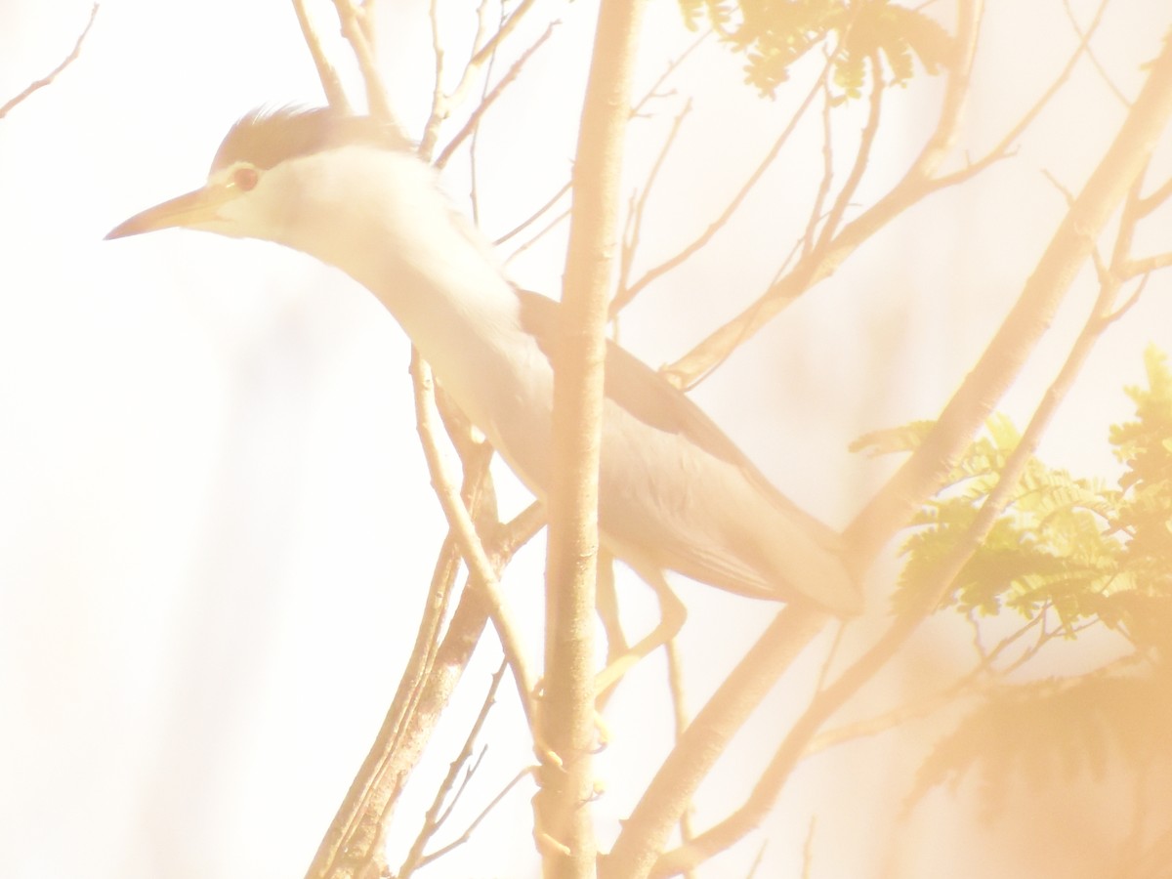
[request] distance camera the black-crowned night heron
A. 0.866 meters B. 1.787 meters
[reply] A
